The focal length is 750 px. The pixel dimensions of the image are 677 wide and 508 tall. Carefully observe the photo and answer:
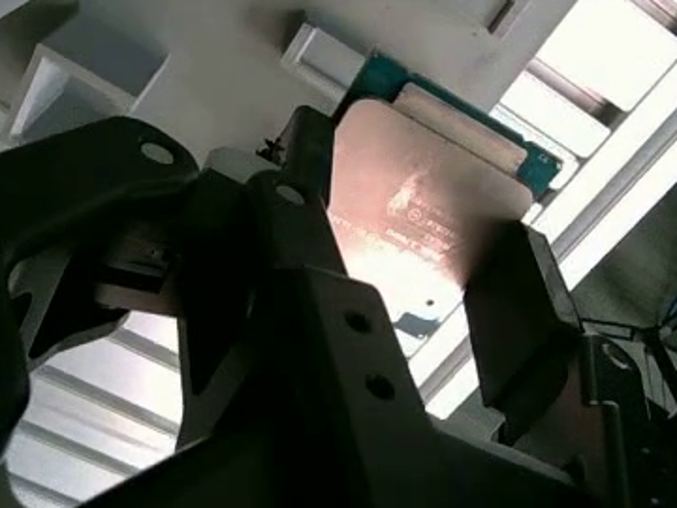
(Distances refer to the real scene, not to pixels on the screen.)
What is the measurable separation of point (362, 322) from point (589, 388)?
0.039 metres

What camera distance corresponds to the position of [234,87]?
269 mm

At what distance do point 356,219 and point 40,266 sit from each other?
7.2 cm

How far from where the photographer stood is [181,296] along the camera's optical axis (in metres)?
0.111

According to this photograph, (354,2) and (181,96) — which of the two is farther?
(181,96)

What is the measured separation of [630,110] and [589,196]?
38 millimetres

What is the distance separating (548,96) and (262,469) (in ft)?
0.760

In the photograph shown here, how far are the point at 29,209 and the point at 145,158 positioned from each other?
22 mm

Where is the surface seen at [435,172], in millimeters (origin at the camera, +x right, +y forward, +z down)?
(19, 148, -16)

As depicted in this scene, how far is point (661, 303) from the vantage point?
133.4cm

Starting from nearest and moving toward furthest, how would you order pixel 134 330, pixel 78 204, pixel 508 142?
pixel 78 204 < pixel 508 142 < pixel 134 330

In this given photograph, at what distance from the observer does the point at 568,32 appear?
260mm

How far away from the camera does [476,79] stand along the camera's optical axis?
0.860 ft

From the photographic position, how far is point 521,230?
0.494 ft

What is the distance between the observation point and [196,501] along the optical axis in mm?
67

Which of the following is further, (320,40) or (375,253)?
(320,40)

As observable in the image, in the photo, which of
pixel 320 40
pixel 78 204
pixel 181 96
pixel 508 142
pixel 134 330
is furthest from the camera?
pixel 134 330

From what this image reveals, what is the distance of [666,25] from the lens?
259 mm

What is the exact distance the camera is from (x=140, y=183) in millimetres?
99

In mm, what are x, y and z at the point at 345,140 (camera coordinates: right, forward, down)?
(1, 143, -22)

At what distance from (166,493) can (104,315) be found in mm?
43

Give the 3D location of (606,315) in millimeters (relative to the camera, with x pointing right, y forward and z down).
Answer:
(491, 1353, 112)

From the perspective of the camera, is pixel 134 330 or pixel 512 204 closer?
pixel 512 204
